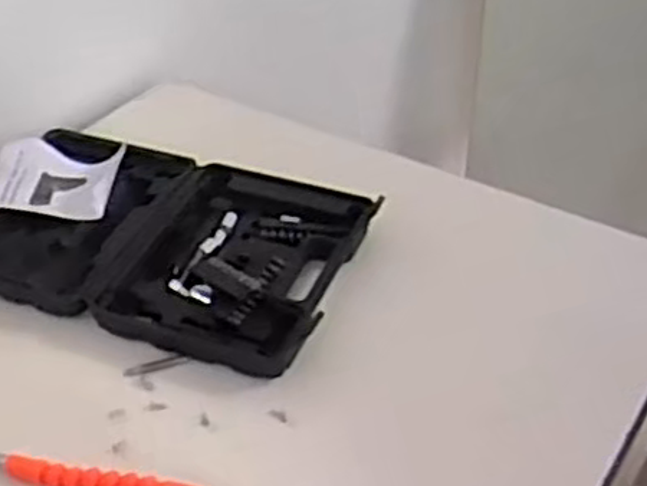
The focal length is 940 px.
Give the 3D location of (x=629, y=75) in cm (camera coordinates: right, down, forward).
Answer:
(47.1, -25.9, 147.2)

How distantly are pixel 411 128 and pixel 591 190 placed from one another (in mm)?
326

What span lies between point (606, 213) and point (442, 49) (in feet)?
1.32

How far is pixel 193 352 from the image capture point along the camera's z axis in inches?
27.58

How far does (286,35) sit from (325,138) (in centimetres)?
53.1

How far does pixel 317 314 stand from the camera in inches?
26.88

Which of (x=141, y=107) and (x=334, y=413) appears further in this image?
(x=141, y=107)

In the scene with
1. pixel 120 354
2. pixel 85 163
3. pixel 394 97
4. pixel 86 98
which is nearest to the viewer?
pixel 120 354

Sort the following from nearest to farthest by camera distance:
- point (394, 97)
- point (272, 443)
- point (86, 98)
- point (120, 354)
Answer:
1. point (272, 443)
2. point (120, 354)
3. point (86, 98)
4. point (394, 97)

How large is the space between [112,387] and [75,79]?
41.9 centimetres

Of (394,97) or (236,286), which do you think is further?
(394,97)

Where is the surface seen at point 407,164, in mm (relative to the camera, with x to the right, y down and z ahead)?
(76, -71, 849)

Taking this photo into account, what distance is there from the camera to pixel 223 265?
0.74 m

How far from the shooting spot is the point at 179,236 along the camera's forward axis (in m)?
0.78

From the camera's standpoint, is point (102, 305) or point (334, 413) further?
point (102, 305)

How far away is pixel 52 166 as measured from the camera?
83.1 cm

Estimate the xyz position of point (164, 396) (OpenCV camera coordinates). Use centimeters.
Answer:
(-11.4, 11.0, 67.1)

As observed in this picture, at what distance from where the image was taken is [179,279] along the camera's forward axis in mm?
744

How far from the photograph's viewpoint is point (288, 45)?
1394 mm

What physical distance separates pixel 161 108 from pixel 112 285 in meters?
0.29

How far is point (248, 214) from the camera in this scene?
2.630 ft

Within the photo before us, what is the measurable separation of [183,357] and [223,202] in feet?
0.55

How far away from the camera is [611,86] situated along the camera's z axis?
4.965ft
